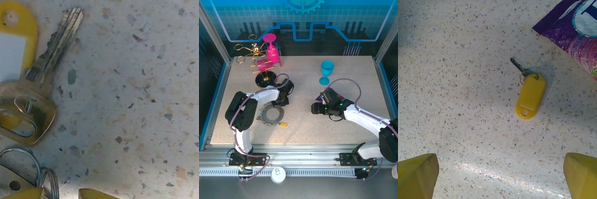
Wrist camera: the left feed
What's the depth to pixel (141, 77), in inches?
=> 3.9 inches, roughly.
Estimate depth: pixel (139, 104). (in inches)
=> Pixel (139, 104) sits about 4.0 inches away.
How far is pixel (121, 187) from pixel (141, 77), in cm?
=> approx 4.2 centimetres
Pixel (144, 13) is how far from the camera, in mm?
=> Somewhere near 97 millimetres.
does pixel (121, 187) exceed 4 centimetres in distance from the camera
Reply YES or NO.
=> YES.
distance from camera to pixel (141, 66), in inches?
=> That's 3.9 inches.
